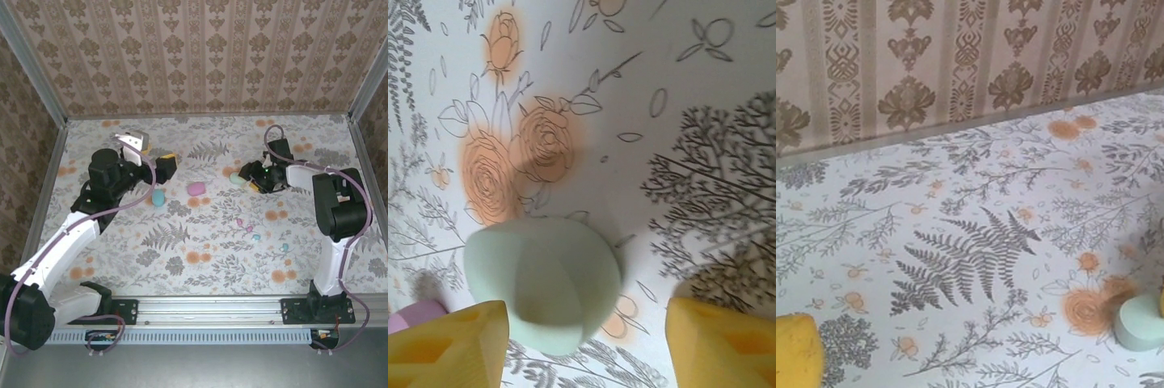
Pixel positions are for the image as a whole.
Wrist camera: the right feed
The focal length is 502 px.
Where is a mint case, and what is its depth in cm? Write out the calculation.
Location: (1145, 322)
Edge pixels: (1123, 304), (1163, 344)
Apparent span = √((1163 - 1123)² + (344 - 304)²) = 57 px
Real span ≈ 4.4 cm
Distance = focal length · real span / apparent span = 502 · 4.4 / 57 = 38.8 cm
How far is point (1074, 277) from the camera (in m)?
0.462
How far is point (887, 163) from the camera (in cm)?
52.8
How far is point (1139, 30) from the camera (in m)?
0.739
